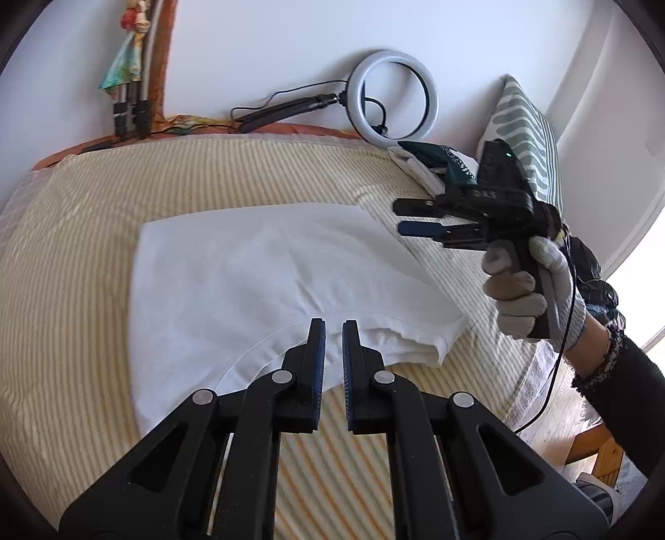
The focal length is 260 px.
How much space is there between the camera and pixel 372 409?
0.067m

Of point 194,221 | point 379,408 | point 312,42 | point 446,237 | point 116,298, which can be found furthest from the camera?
point 312,42

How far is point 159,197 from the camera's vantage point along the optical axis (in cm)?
23.9

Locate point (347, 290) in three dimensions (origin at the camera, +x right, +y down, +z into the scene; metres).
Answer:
(0.012, 0.024, 0.219)

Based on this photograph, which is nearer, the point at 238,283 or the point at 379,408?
the point at 379,408

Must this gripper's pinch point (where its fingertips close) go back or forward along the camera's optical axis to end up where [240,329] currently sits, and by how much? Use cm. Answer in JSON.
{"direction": "forward", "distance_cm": 3.5}

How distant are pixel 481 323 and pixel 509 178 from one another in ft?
0.549

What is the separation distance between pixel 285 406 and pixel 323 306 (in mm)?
131

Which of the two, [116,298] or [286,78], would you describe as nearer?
[116,298]

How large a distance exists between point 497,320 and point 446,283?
8.2cm

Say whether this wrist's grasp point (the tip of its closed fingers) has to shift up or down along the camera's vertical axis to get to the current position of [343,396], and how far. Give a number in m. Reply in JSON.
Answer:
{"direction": "down", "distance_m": 0.063}

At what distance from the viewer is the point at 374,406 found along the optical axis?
0.069 metres

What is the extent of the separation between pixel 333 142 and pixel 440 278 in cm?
33.9

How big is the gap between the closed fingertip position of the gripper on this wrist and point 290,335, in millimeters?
54

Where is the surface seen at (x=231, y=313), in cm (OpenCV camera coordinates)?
(-7.2, 3.6, 17.0)

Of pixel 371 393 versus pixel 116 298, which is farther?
pixel 116 298

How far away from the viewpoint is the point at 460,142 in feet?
2.445

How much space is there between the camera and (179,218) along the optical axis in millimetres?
213

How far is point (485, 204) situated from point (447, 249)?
0.147 m

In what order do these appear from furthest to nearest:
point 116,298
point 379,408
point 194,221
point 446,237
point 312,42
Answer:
point 312,42 → point 446,237 → point 194,221 → point 116,298 → point 379,408

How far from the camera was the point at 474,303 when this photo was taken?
28.1 cm

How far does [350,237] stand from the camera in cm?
27.0

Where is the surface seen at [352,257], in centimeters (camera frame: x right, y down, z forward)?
(1.8, -0.6, 25.0)

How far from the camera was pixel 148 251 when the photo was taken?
7.14 inches

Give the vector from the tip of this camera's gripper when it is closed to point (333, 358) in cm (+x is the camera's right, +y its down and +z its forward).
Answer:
(0.1, 3.1, 3.9)

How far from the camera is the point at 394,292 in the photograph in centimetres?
23.7

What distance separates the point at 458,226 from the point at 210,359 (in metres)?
0.285
